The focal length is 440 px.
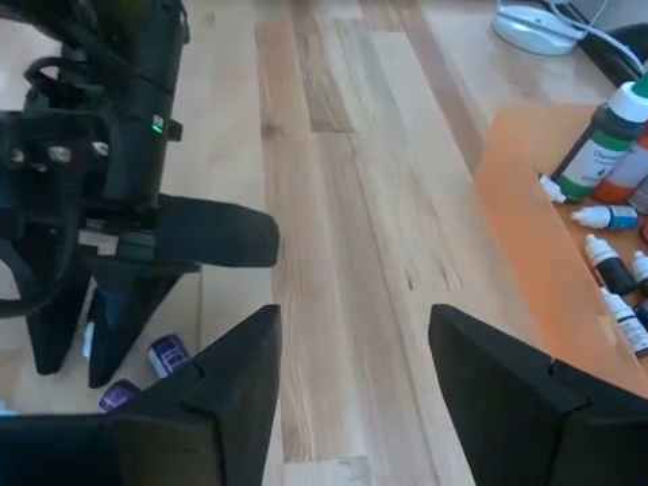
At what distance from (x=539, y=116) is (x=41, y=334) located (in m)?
0.360

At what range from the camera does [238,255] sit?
186 millimetres

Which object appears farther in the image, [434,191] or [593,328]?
[434,191]

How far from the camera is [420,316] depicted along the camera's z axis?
0.285 metres

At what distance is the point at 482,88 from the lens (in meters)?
0.464

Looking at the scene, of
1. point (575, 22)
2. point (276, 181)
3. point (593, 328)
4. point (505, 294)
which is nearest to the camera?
point (593, 328)

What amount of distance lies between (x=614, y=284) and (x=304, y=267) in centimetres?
21.3

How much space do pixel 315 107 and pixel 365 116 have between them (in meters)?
0.047

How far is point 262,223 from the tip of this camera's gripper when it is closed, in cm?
10.6

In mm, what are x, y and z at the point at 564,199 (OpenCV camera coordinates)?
(194, -35, 357)

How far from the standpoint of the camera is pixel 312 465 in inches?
8.79

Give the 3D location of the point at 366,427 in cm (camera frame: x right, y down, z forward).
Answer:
(2.3, 10.0, 23.8)

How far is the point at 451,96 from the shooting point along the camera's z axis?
447mm

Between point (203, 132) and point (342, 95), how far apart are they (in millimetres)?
141

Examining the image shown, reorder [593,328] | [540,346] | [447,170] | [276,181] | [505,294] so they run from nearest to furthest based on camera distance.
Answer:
1. [593,328]
2. [540,346]
3. [505,294]
4. [276,181]
5. [447,170]

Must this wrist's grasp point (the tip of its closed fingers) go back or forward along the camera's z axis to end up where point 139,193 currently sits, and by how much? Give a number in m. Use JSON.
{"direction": "forward", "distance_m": 0.085}

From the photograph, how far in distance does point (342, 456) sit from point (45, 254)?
18.4cm

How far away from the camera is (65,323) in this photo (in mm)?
236

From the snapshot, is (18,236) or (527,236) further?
(527,236)

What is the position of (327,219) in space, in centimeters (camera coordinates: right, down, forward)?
(0.2, -1.7, 32.6)

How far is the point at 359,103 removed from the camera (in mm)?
420

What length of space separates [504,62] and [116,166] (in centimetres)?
46.5

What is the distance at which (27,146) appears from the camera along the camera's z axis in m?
0.160

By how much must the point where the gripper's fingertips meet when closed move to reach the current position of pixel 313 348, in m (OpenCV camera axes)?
(-0.014, 0.044, 0.153)

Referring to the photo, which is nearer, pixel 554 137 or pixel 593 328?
pixel 593 328

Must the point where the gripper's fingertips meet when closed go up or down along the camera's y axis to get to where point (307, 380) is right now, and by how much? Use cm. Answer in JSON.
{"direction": "down", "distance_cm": 5.9}

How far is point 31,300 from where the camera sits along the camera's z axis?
8.18 inches
